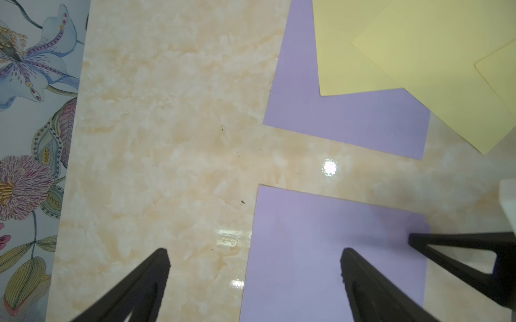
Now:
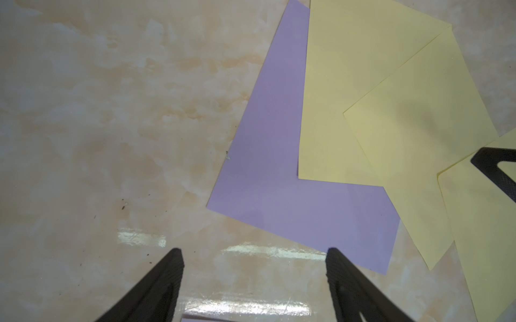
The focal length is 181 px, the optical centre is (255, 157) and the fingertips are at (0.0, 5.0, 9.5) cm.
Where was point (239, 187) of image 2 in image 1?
[281, 109]
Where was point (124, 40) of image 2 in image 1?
[211, 50]
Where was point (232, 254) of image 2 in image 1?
[282, 149]
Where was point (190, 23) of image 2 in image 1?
[240, 28]
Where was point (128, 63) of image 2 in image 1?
[214, 60]
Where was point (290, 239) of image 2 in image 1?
[322, 137]
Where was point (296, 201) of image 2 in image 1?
[323, 111]
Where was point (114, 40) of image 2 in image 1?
[207, 51]
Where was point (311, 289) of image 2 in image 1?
[344, 172]
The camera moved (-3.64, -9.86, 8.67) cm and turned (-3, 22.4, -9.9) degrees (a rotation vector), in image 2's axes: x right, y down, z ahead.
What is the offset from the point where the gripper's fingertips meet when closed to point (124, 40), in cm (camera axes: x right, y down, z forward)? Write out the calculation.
Same point in image 1: (211, 50)
Lens distortion: small, but non-square pixels can throw off triangulation
Depth ≈ 13.4 cm
Right of the camera ≈ -9.7 cm
Down from the camera ≈ -8.1 cm
From the fingertips = (right, down, depth) - fingertips = (-9.7, -8.1, 13.4) - (0.0, 5.0, 9.5) = (-9.7, -13.1, 3.9) cm
Is that point where the fingertips would close? no
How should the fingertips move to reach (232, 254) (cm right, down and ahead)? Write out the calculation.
Same point in image 1: (282, 149)
Lens distortion: small
Corrected for the turn = (282, 149) rotated by (3, -22.4, 9.9) degrees = (212, 138)
Parallax in y = 138 - 254 = -116 px
Pixels from centre = 138 - 157 = -19 px
Depth = (focal length × move down - pixels from centre × move ahead) / parallax = (181 × (-9.86) - (-19) × 8.67) / (-116) = (-1784.66 - (-164.73)) / (-116) = -1619.93 / (-116) = 14.0 cm
Right of the camera ≈ -1.8 cm
Down from the camera ≈ 7.1 cm
From the fingertips = (right, down, depth) - fingertips = (-1.8, 7.1, 14.0) - (0.0, 5.0, 9.5) = (-1.8, 2.1, 4.5) cm
Is that point where the fingertips would close? no
